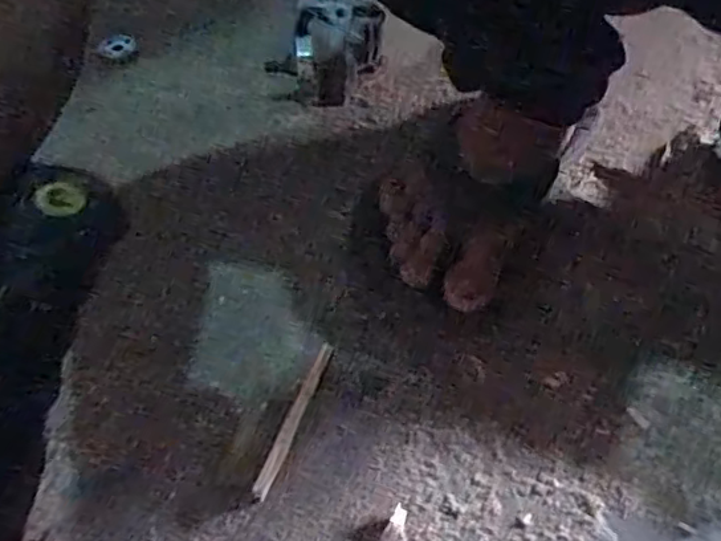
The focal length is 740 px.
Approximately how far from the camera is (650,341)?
44.5 centimetres

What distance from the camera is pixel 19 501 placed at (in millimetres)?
182

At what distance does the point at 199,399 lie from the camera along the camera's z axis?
42.0 cm

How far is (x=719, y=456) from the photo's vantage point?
1.326 ft

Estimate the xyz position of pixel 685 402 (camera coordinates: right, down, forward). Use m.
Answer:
(0.190, 0.077, 0.423)

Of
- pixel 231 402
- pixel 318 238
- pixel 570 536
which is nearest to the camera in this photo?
pixel 570 536

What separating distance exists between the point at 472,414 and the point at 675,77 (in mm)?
376

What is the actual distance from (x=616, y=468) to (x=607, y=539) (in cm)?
4.0

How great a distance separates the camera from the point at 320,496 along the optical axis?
0.387 m

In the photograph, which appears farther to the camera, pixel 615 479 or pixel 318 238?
pixel 318 238

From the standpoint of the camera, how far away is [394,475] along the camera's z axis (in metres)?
0.396

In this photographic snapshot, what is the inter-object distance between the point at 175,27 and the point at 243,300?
0.344m

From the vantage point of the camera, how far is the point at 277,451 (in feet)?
1.294

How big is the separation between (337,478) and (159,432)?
0.100 meters

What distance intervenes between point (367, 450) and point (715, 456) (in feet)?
0.636

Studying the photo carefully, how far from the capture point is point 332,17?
1.767 feet

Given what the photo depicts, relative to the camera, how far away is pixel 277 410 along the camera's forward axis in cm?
41.3

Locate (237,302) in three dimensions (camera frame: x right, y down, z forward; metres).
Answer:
(-0.076, 0.020, 0.460)

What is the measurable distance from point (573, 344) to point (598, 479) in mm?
84

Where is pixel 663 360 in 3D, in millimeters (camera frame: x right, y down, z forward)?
(182, 54, 438)

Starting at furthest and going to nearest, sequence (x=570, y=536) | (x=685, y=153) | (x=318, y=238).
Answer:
(x=685, y=153) > (x=318, y=238) > (x=570, y=536)

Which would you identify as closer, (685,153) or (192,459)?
(192,459)
